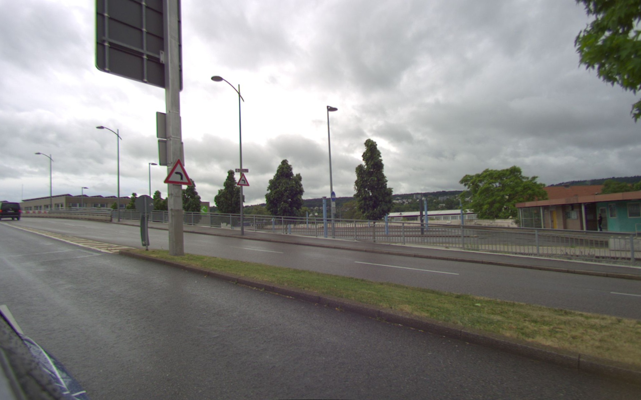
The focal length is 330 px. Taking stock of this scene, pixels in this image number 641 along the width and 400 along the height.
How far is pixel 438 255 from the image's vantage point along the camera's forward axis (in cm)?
1195

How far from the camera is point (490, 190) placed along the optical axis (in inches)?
1850

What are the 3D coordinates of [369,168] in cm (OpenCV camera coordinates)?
(269, -148, 1657)

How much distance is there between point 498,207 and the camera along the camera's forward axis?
45528 millimetres

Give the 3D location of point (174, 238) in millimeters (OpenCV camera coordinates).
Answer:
(-7576, 2070, 17926)

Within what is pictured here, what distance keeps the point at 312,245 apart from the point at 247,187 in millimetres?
6262

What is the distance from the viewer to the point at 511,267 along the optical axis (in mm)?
10197

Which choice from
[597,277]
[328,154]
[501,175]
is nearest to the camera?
[597,277]

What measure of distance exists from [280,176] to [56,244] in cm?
1139

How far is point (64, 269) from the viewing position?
25.7 ft

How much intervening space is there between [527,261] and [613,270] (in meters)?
2.11

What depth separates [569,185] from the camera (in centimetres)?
7948

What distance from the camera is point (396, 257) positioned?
1226cm

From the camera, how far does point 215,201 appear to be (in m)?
23.9

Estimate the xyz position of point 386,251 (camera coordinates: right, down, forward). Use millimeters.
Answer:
(2797, 2019, 13234)

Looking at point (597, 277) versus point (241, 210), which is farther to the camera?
point (241, 210)

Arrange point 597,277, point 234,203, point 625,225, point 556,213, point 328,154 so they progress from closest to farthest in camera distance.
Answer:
1. point 597,277
2. point 328,154
3. point 234,203
4. point 625,225
5. point 556,213

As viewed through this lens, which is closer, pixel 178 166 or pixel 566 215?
pixel 178 166

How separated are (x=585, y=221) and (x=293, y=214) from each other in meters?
24.4

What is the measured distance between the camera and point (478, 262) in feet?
36.5

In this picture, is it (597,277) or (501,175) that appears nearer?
(597,277)

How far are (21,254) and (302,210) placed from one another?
1314 centimetres

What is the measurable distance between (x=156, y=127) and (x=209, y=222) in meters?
15.2
